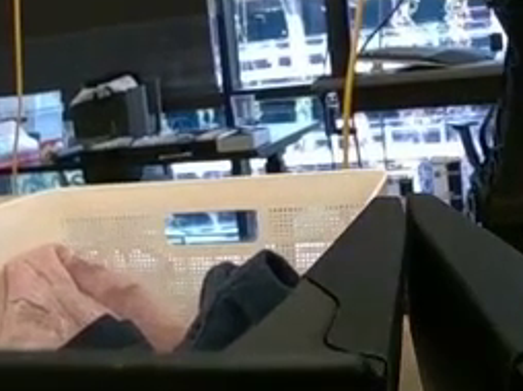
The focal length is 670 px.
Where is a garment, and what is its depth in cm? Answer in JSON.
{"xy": [62, 289], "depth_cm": 49.3}
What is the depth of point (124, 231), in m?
0.543
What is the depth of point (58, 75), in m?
3.386
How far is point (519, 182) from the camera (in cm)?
71.5
